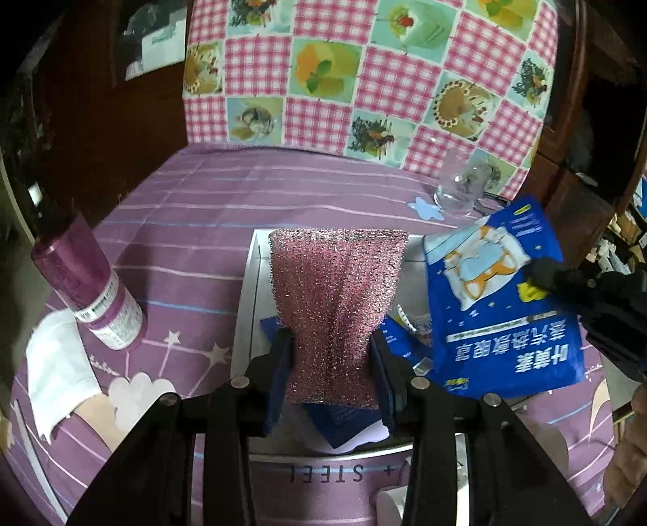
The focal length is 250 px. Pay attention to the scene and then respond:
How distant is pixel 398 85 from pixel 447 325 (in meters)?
0.386

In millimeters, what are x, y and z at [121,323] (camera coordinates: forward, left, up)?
(151, 175, -44)

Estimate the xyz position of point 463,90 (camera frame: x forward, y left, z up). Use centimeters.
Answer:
(29.0, -22.7, 30.5)

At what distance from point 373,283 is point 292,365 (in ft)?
0.181

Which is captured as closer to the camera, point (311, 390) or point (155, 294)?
point (311, 390)

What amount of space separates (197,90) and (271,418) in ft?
1.812

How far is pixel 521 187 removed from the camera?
435 millimetres

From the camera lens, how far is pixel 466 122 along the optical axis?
0.342 metres

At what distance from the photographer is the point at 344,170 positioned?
16.73 inches

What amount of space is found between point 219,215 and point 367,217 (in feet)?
0.672

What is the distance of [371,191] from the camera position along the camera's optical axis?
0.385 meters

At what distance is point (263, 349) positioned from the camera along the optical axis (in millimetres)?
192

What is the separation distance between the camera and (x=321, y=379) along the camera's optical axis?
0.107 metres

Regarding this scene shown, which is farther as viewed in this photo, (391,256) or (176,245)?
(176,245)

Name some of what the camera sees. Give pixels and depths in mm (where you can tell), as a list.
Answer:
- purple striped cloth (210, 210): 317 mm
- white tray (247, 300): 192 mm
- pink checked cloth (364, 77): 317 mm
- purple bottle (90, 297)
- clear drinking glass (459, 188)

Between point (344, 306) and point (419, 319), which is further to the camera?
point (419, 319)

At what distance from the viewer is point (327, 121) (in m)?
0.402

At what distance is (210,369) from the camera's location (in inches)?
6.91
